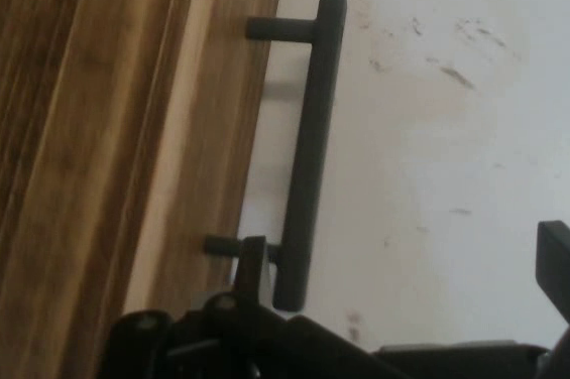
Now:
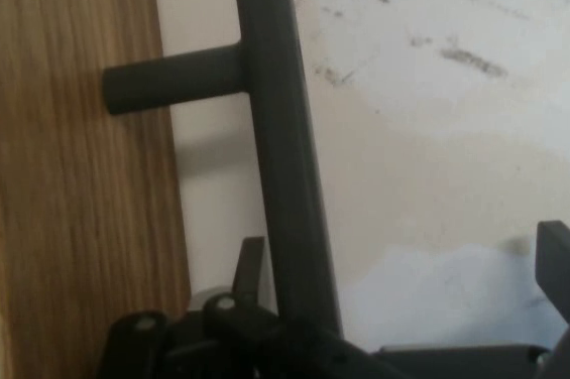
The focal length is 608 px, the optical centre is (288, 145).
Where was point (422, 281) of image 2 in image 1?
[394, 185]
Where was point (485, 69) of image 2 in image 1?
[463, 82]
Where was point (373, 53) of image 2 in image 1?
[404, 60]
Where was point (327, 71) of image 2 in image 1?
[375, 62]
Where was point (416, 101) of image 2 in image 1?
[420, 90]
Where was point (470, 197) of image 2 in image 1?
[434, 147]
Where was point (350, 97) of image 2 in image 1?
[385, 80]
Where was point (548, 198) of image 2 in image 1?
[476, 158]
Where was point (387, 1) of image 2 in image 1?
[421, 35]
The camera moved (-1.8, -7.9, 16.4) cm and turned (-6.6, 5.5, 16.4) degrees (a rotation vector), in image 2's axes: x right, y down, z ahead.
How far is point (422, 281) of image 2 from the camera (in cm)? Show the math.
Match in image 1: (394, 185)
Lens distortion: small
With the camera's turn undone = (394, 185) rotated by (6.6, -5.5, -16.4) degrees = (332, 93)
Shift in y = 93 - 281 = -188 px
Pixels from centre = 93 - 145 = -52 px
Depth = (focal length × move down - pixels from centre × move ahead) / shift = (608 × (-7.9) - (-52) × 16.4) / (-188) = (-4803.2 - (-852.8)) / (-188) = -3950.4 / (-188) = 21.0 cm
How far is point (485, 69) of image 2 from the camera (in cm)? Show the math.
Match in image 1: (463, 82)
Lens distortion: small
With the camera's turn undone = (463, 82) rotated by (6.6, -5.5, -16.4) degrees = (371, -26)
Shift in x = 371 - 485 = -114 px
Pixels from centre = 371 - 288 = 83 px
Depth = (focal length × move right - pixels from centre × move ahead) / shift = (608 × (-1.8) - 83 × 16.4) / (-114) = (-1094.4 - 1361.2) / (-114) = -2455.6 / (-114) = 21.5 cm
